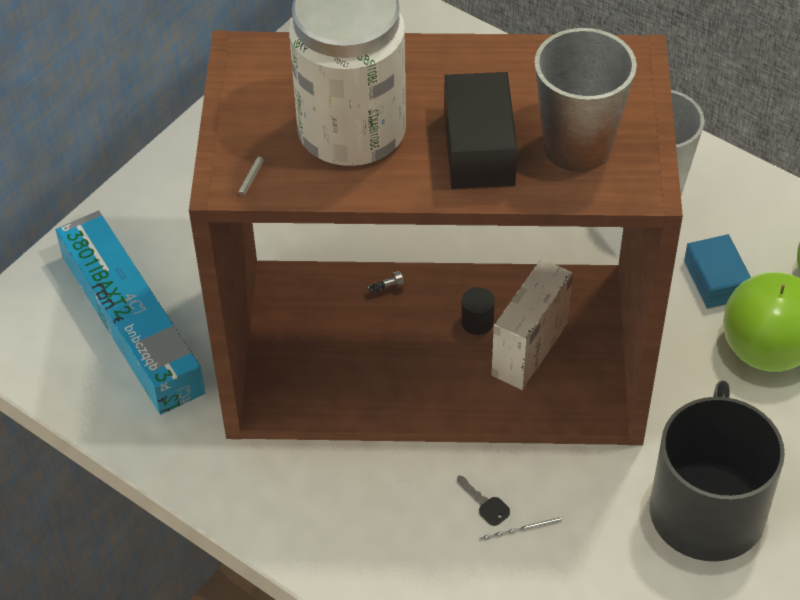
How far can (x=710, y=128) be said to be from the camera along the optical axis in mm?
1856

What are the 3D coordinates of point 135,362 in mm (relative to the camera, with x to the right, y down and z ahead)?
(-216, 51, 1436)

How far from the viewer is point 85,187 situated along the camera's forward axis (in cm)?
162.8

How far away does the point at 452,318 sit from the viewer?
1480 millimetres

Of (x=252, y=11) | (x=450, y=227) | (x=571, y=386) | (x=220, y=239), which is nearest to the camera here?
(x=220, y=239)

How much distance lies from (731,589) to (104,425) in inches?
20.29

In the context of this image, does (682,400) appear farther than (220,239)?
Yes

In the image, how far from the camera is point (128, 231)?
156.1 cm

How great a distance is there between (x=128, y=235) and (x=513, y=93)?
444 mm

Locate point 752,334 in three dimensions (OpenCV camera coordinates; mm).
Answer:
(283, 28, 1410)

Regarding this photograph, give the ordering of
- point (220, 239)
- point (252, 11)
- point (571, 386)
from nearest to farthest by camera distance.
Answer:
point (220, 239) → point (571, 386) → point (252, 11)

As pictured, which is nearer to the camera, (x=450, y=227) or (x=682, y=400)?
(x=682, y=400)

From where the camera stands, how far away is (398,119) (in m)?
1.209

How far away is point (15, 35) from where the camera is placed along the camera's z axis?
1440 millimetres

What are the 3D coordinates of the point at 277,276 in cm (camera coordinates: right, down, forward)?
(-10.5, -2.0, 151.1)

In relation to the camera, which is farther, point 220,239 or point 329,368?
point 329,368

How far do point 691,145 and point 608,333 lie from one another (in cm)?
17.2

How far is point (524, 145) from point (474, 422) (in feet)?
0.904

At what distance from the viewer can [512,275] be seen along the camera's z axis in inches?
59.37

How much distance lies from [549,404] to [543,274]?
10.5 centimetres

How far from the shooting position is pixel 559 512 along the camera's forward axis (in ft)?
4.515

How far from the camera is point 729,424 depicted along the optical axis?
4.438 ft

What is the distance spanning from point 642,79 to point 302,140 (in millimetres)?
253
